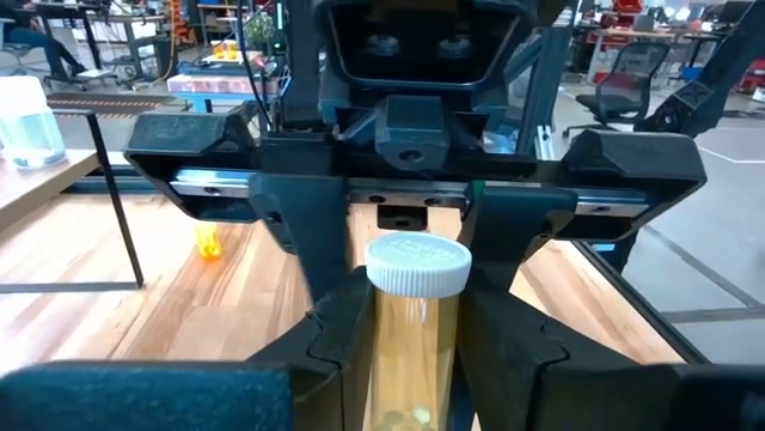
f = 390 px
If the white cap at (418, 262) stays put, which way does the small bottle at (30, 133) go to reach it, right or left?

right

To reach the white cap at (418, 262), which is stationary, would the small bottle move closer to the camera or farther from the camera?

closer

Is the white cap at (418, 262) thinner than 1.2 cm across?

no

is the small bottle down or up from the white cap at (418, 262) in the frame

up

